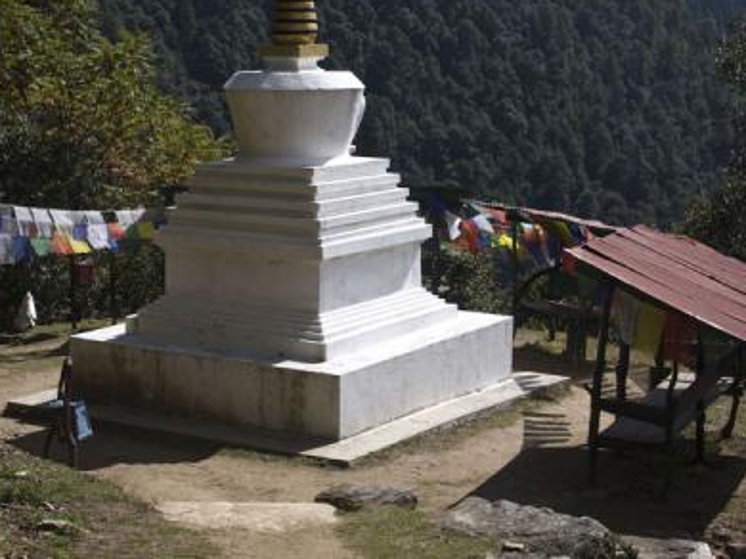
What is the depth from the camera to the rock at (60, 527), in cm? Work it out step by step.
Opposite edges: (35, 524), (80, 530)
Actual span parallel to the image plane ≈ 23.5 cm
Span in the image = sqrt((80 - 35)^2 + (530 - 524)^2) = 45 px
Focal length ≈ 1370 px
Distance from the camera = focal length * actual span / span in the image = 1370 * 23.5 / 45 = 715.4 cm
